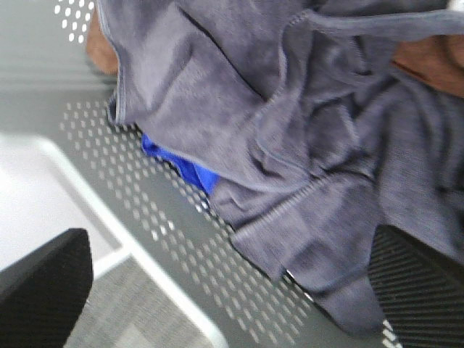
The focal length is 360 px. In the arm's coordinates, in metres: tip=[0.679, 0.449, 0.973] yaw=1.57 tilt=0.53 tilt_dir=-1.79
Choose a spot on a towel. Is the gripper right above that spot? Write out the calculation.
Towel: at (304, 130)
Spot straight below the gripper: (347, 148)
Offset right in the image ≈ -0.035 m
Offset up in the image ≈ 0.011 m
Image right, in the arm's axes = (cos(yaw), sin(yaw)) = (cos(1.57), sin(1.57)) = (0.001, 1.000)
Image up, in the arm's axes = (-sin(yaw), cos(yaw)) = (-1.000, 0.001)
Move = offset right × image right + offset up × image up = -0.035 × (0.001, 1.000) + 0.011 × (-1.000, 0.001) = (-0.011, -0.035) m
Target = tip + move = (0.679, 0.449) + (-0.011, -0.035) = (0.668, 0.414) m
Length of the move = √((-0.011)² + (-0.035)²) = 0.037 m
Lined up (within 0.02 m)? 0.037 ≥ 0.02, so no
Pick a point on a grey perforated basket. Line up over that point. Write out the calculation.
Grey perforated basket: at (138, 210)
Spot straight below the gripper: (347, 148)
Offset right in the image ≈ -0.129 m
Offset up in the image ≈ -0.046 m
Image right, in the arm's axes = (cos(yaw), sin(yaw)) = (cos(1.57), sin(1.57)) = (0.001, 1.000)
Image up, in the arm's axes = (-sin(yaw), cos(yaw)) = (-1.000, 0.001)
Move = offset right × image right + offset up × image up = -0.129 × (0.001, 1.000) + (-0.046) × (-1.000, 0.001) = (0.046, -0.129) m
Target = tip + move = (0.679, 0.449) + (0.046, -0.129) = (0.725, 0.320) m
Length of the move = √(0.046² + (-0.129)²) = 0.137 m
Already lined up (within 0.02 m)? 0.137 ≥ 0.02, so no
